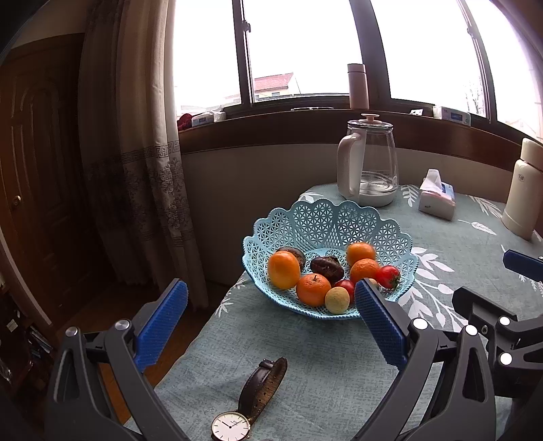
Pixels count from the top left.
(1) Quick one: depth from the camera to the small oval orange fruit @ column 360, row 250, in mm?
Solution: ~252mm.
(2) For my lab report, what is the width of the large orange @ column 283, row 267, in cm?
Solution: ~3.6cm.
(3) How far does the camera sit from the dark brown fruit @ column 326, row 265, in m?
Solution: ~0.231m.
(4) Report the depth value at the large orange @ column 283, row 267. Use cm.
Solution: ~22.6cm.
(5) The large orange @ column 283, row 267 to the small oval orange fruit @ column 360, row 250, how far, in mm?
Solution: ~107mm.
